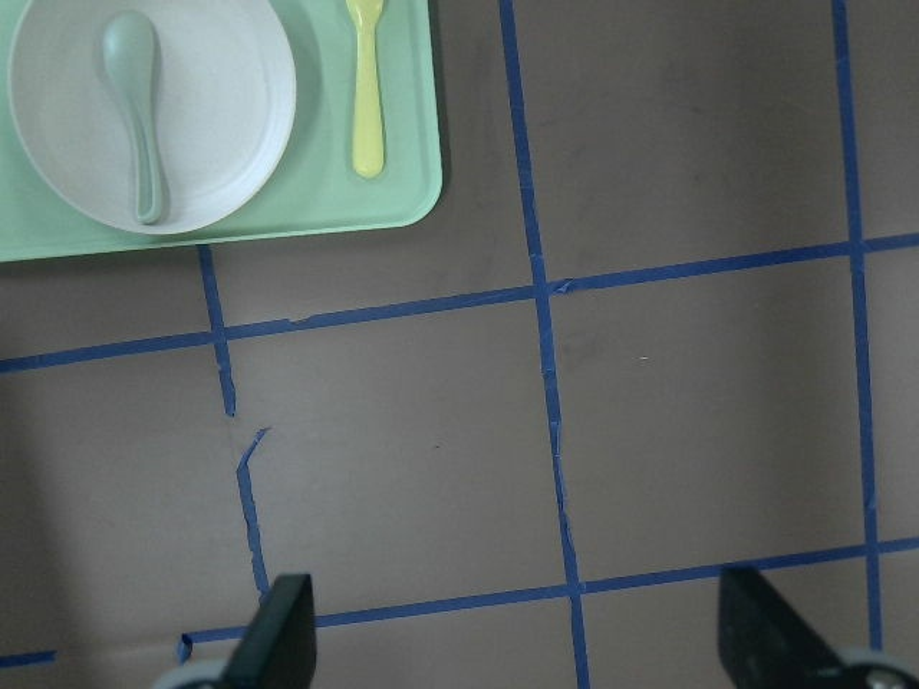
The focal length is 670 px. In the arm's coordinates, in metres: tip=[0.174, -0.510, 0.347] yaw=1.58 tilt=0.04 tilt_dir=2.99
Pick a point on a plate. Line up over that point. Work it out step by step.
Plate: at (224, 101)
Spot straight below the gripper: (479, 394)
Error right in the picture ≈ -0.177 m
Error up in the picture ≈ 0.220 m
Picture right, in the arm's axes = (cos(yaw), sin(yaw)) = (cos(1.58), sin(1.58)) = (-0.009, 1.000)
Picture up, in the arm's axes = (-sin(yaw), cos(yaw)) = (-1.000, -0.009)
Move = error right · picture right + error up · picture up = -0.177 · (-0.009, 1.000) + 0.220 · (-1.000, -0.009) = (-0.218, -0.179) m
Goal = tip + move = (0.174, -0.510) + (-0.218, -0.179) = (-0.044, -0.689) m
Length of the move = √((-0.218)² + (-0.179)²) = 0.282 m
Lined up to begin with (within 0.02 m)? 0.282 ≥ 0.02, so no
